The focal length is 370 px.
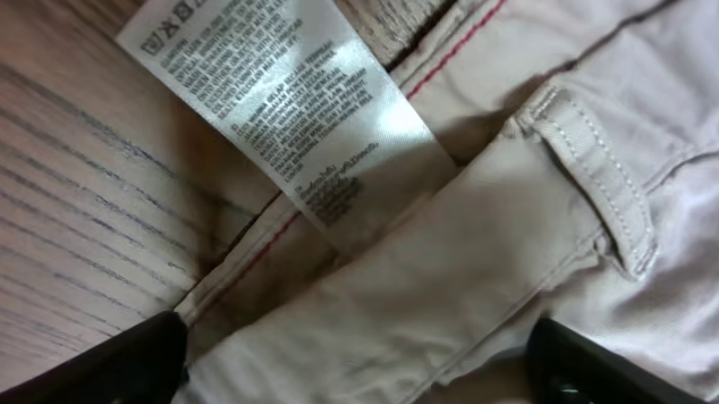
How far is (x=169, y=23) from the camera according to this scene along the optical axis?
7.3 centimetres

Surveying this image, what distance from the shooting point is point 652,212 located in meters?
0.10

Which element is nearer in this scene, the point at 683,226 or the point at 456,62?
the point at 456,62

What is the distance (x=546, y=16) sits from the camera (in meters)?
0.08

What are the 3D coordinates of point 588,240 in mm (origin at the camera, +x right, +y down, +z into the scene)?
(62, 10, 100)

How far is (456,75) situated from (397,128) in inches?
0.72

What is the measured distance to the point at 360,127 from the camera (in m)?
0.09

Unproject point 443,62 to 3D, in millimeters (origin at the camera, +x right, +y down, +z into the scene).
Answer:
(19, -32, 84)

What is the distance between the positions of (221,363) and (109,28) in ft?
0.28

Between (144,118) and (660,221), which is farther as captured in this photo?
(660,221)

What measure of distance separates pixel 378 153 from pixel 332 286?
0.04m

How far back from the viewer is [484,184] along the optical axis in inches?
3.57

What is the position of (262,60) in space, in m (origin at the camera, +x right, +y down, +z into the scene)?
(-0.020, -0.030, 0.077)

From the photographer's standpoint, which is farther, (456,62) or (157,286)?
(157,286)

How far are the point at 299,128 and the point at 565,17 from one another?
0.07 meters

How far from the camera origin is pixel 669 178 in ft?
0.33

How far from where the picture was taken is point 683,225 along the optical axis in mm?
107

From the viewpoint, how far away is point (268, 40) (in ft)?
0.25

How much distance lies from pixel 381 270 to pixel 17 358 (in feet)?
0.38

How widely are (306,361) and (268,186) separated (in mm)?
48

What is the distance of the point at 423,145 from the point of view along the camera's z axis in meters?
0.09
